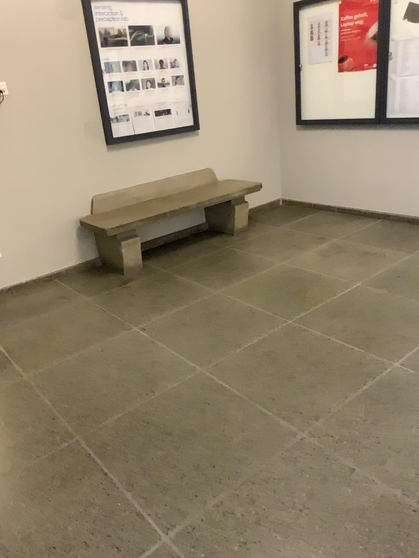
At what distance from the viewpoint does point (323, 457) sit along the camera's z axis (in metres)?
1.76

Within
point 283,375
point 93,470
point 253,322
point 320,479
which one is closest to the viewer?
point 320,479

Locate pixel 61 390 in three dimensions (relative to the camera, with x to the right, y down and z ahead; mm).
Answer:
(-747, 595, 2346)

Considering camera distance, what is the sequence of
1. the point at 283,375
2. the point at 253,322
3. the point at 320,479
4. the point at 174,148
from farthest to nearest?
the point at 174,148, the point at 253,322, the point at 283,375, the point at 320,479

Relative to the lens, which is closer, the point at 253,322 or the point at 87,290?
the point at 253,322

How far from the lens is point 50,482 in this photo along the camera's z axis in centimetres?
179

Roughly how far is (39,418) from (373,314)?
1.90m

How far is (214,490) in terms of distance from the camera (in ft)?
5.47

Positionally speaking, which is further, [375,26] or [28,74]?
[375,26]

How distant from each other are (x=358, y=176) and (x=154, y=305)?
254cm

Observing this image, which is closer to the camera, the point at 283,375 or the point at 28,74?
the point at 283,375

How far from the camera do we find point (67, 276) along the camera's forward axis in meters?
3.85

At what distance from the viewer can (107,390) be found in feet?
7.58

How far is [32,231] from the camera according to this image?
12.1 feet

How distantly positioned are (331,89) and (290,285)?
228 centimetres

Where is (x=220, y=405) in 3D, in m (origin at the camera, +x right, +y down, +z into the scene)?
(0.05, 0.61, 2.11)

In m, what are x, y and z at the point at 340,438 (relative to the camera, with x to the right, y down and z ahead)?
(0.53, 0.66, 1.85)

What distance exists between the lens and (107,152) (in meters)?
3.92

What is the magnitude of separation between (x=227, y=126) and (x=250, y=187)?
2.55 ft

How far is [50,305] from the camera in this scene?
3.36 metres

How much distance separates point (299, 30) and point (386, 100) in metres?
1.14

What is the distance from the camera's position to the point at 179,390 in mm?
2252

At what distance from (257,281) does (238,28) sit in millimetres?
2676
